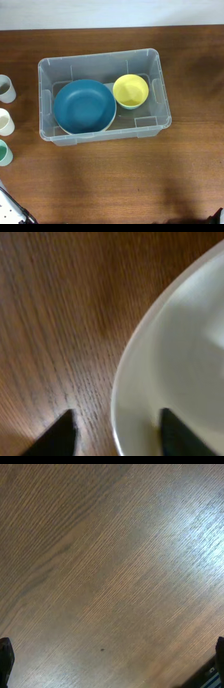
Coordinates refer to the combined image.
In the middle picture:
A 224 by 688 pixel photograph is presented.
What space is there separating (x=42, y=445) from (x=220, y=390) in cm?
8.3

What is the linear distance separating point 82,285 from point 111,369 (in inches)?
1.77

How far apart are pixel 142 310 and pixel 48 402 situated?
79mm

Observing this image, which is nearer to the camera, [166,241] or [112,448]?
[166,241]

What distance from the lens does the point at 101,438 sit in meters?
0.140

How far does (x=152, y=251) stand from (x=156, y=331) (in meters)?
0.033

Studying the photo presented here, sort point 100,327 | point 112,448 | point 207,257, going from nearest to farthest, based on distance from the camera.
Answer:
1. point 207,257
2. point 100,327
3. point 112,448

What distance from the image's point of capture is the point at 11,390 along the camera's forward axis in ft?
0.441

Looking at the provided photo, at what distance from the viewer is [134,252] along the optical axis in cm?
9.1

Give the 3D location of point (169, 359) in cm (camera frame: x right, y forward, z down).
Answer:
(2.6, 10.2, 0.7)

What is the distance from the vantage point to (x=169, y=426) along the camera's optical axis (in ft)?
0.250

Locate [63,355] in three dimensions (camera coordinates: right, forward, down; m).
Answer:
(-0.026, 0.118, 0.006)

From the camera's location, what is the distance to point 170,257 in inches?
3.51

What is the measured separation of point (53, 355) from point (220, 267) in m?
0.089

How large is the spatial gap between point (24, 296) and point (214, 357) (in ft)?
0.306

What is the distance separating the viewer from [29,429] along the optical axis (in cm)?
14.6

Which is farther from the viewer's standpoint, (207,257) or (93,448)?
(93,448)

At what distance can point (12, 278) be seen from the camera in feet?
0.341

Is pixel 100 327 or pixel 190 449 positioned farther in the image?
pixel 100 327

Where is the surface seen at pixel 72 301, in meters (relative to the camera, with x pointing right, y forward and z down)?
(-0.019, 0.104, -0.020)

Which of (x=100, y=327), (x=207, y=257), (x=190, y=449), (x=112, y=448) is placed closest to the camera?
(x=190, y=449)

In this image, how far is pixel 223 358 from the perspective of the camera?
98 mm

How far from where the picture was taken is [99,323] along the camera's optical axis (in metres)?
0.107
